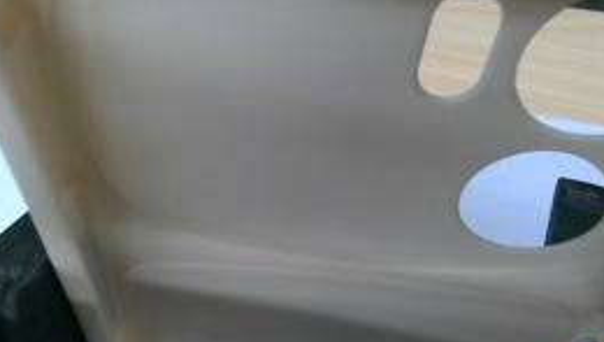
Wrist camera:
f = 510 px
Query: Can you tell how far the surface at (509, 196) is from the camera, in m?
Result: 0.245 meters
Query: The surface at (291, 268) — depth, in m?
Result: 0.078 meters
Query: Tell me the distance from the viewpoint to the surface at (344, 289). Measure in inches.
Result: 3.1 inches
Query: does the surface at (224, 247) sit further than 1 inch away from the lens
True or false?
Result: true
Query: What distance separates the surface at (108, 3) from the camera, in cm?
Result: 5.6 centimeters
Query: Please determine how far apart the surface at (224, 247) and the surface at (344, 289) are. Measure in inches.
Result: 0.8 inches
